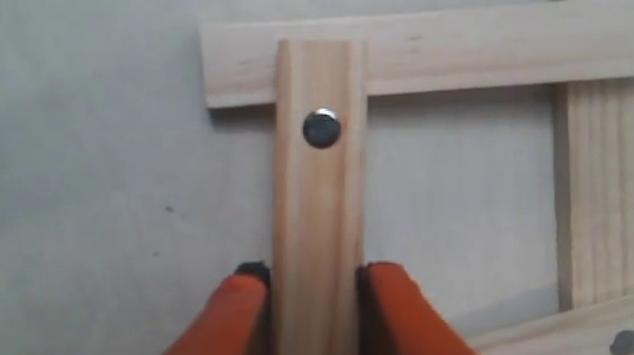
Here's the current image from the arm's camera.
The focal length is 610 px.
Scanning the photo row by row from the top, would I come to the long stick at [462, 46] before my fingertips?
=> yes
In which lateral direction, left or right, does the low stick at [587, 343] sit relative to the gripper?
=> right
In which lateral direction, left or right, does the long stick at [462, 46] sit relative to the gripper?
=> right
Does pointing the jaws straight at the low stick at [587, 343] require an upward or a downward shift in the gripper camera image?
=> down
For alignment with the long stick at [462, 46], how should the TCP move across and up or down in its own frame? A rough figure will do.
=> right: 30 mm; up: 46 mm
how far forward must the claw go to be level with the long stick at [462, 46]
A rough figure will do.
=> roughly 26 mm
